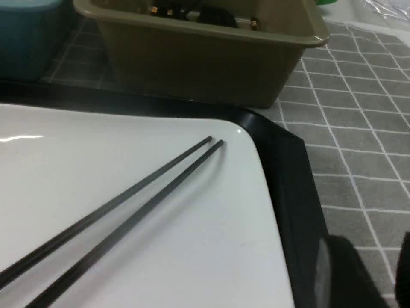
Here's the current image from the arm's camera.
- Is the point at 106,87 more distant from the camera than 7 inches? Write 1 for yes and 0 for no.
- 1
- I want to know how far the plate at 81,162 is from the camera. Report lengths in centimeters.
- 30.7 centimeters.
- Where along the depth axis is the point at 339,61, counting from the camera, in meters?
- 0.513 meters.
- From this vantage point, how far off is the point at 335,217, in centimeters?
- 30.2 centimeters.
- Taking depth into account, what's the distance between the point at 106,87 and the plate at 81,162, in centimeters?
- 11.9 centimeters.
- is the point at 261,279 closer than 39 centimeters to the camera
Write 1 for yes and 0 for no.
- 1
